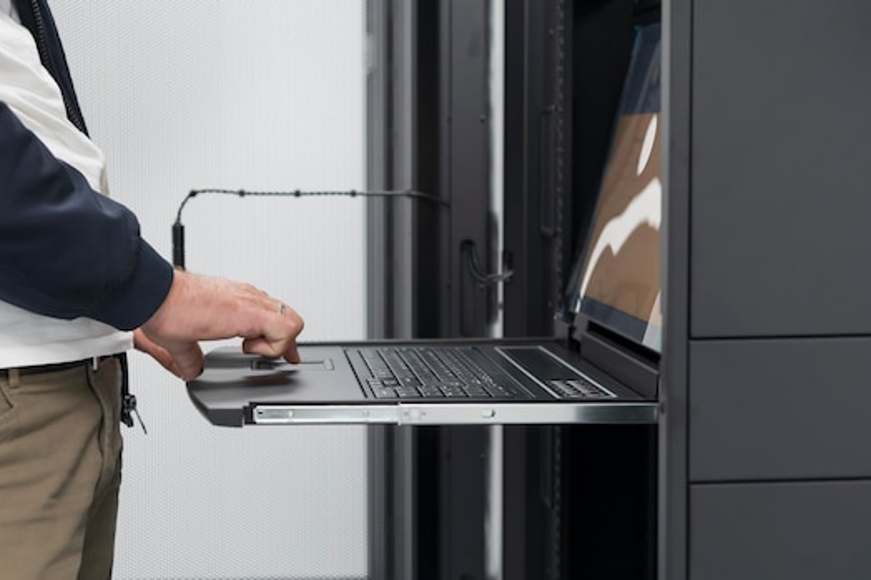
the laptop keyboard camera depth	2.34 metres
